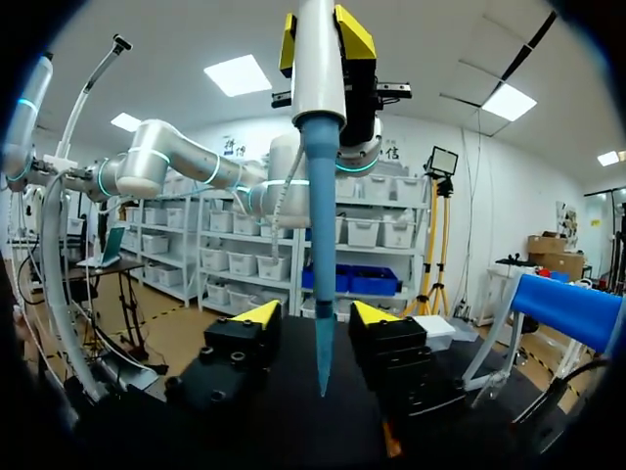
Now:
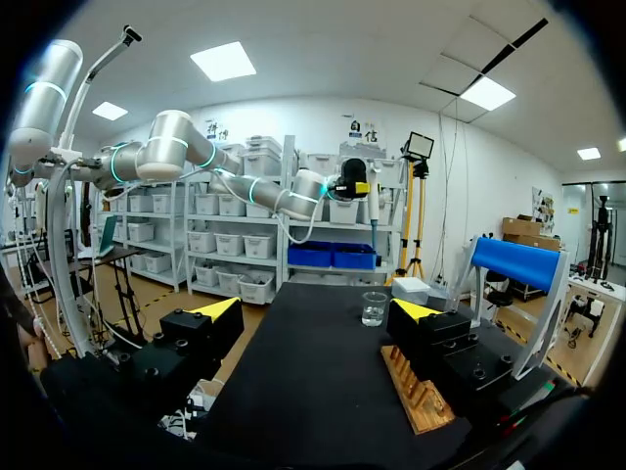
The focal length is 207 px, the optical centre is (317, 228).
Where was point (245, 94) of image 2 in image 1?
[262, 109]
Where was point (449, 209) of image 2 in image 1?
[474, 229]
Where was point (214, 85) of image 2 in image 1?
[231, 100]
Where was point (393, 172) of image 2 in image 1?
[416, 191]
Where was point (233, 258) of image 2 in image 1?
[245, 277]
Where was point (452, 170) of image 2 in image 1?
[476, 188]
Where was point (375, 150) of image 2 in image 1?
[396, 167]
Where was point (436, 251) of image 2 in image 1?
[460, 274]
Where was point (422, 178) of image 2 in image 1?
[446, 197]
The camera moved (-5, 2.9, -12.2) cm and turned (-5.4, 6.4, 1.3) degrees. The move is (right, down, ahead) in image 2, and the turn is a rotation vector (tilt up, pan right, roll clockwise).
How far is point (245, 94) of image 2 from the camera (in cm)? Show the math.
Match in image 1: (262, 109)
Lens distortion: too large to triangulate
Depth by eye ≈ 229.5 cm
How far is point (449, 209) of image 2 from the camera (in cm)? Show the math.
Match in image 1: (474, 229)
Lens distortion: too large to triangulate
Depth by eye ≈ 240.8 cm
